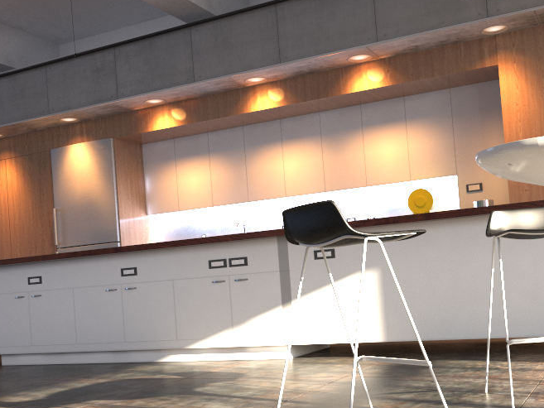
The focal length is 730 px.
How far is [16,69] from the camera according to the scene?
8820mm

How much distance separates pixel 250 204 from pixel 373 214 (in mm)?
1562

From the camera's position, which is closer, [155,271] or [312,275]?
[312,275]

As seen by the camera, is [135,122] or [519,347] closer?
[519,347]

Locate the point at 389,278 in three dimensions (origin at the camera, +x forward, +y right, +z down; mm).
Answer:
(5046, 814, 516)

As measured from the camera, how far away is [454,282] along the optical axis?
485 cm

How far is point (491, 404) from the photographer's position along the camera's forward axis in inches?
118

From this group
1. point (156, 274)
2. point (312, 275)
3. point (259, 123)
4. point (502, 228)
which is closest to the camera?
point (502, 228)

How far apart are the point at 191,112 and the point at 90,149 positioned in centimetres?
143

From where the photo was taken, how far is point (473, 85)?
7.53 metres

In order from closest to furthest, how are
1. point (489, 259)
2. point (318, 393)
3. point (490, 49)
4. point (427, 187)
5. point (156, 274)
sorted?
point (318, 393)
point (489, 259)
point (156, 274)
point (490, 49)
point (427, 187)

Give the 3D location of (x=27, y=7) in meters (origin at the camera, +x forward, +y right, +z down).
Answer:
(8.74, -2.83, -2.26)

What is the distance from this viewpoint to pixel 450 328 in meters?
4.83

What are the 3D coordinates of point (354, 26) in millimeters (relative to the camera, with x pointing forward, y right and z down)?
(7034, 776, -1664)

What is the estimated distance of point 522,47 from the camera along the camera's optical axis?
6.80 m

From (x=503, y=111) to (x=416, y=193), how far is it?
119 centimetres

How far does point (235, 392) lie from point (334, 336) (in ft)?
4.81

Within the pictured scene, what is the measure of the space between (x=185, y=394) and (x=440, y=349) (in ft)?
7.01

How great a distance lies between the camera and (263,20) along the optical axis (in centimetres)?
747

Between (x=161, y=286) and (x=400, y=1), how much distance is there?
339 cm

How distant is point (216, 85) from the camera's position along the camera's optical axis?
7.93 metres

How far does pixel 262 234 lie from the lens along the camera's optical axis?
5.37m

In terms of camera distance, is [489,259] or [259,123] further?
[259,123]
